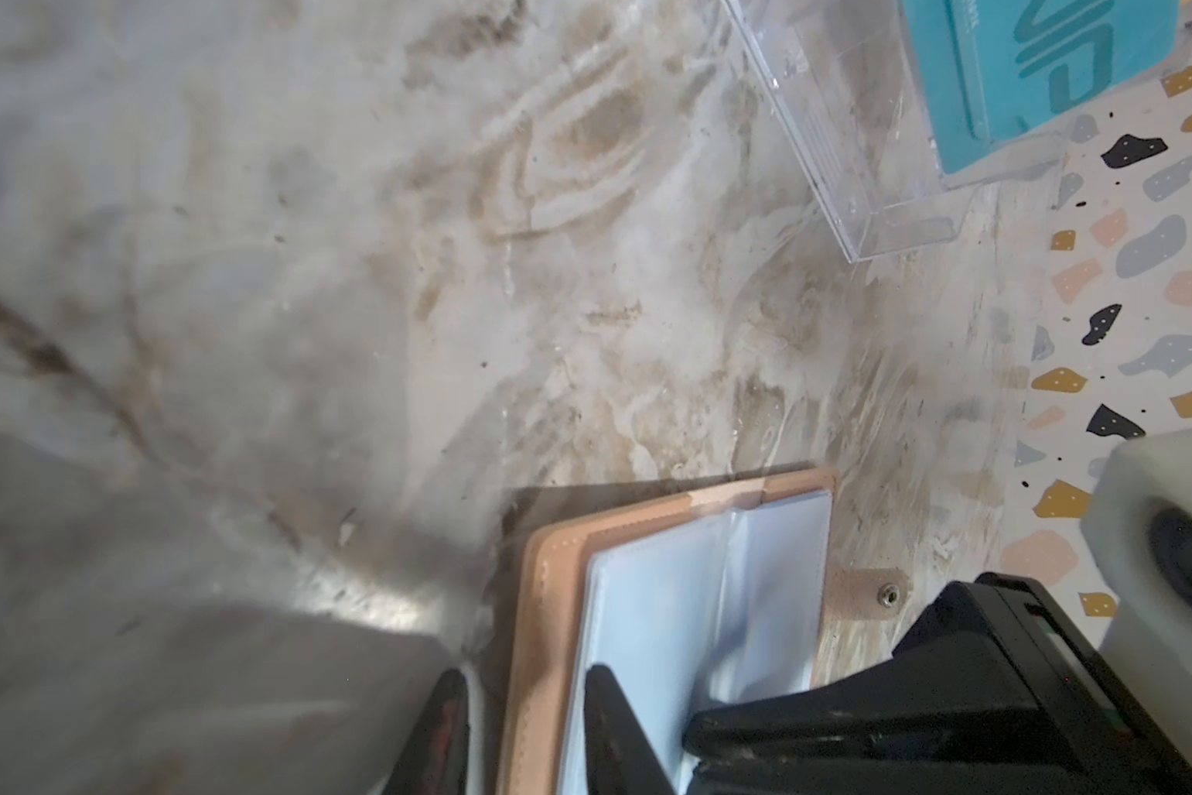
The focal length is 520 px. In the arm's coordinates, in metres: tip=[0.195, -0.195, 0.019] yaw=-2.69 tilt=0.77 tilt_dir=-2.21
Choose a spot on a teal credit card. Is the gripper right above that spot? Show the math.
Teal credit card: pixel (1038, 2)
Going straight down, the gripper lands at: (503, 692)
Error right in the picture ≈ 0.144 m
Error up in the picture ≈ 0.144 m
Picture right, in the arm's axes = (cos(yaw), sin(yaw)) = (cos(-2.69), sin(-2.69)) = (-0.900, -0.436)
Picture up, in the arm's axes = (-sin(yaw), cos(yaw)) = (0.436, -0.900)
Move = error right × picture right + error up × picture up = 0.144 × (-0.900, -0.436) + 0.144 × (0.436, -0.900) = (-0.067, -0.192) m
Goal = tip + move = (0.195, -0.195) + (-0.067, -0.192) = (0.128, -0.387) m
Distance to move = √((-0.067)² + (-0.192)²) = 0.203 m
Lined up (within 0.02 m)? 0.203 ≥ 0.02, so no
